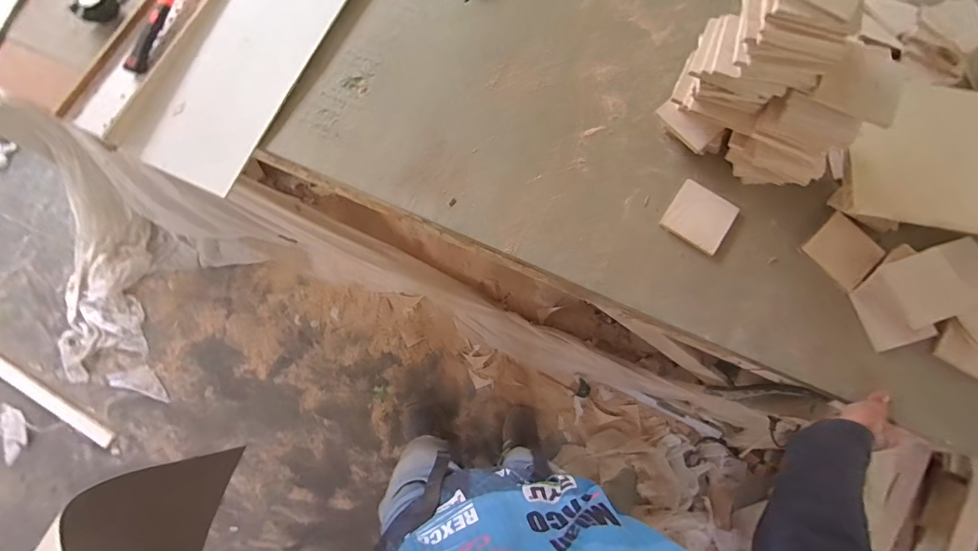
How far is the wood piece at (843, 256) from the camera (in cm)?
69.5
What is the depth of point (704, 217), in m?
0.71
